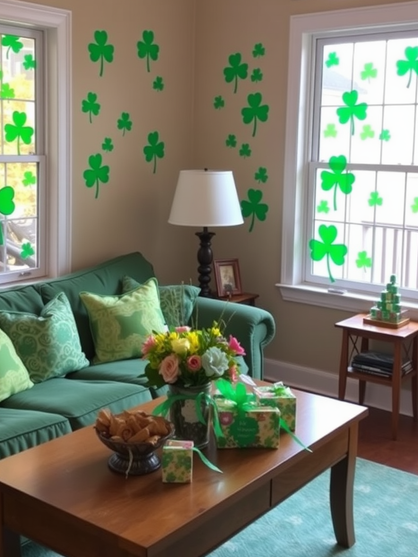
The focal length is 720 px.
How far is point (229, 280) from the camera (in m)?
4.445
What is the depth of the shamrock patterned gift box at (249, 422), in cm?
226.8
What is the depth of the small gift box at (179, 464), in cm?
202.9
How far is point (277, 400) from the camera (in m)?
2.412
